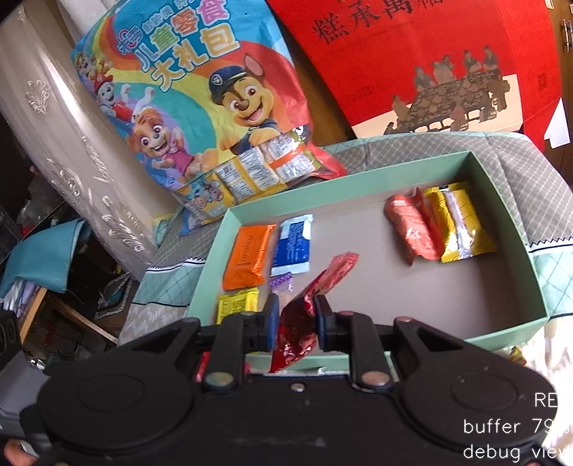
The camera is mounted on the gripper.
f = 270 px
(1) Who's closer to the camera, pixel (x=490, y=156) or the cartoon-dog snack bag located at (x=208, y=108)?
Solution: Looks like pixel (x=490, y=156).
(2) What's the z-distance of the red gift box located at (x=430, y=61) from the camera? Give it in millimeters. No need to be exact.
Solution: About 319 mm from the camera.
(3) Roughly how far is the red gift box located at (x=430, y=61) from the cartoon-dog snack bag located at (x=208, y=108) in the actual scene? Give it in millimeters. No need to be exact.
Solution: Best guess: 381 mm.
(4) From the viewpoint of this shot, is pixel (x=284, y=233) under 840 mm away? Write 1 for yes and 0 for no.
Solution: 1
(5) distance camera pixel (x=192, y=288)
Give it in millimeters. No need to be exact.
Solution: About 411 mm.
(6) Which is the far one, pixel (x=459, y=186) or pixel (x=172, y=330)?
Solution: Pixel (x=459, y=186) is the farther one.
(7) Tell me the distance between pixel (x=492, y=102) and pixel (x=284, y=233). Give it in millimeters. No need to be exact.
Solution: Straight line: 443 mm.
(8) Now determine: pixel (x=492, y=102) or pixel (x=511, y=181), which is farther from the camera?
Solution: I'd go with pixel (x=492, y=102).
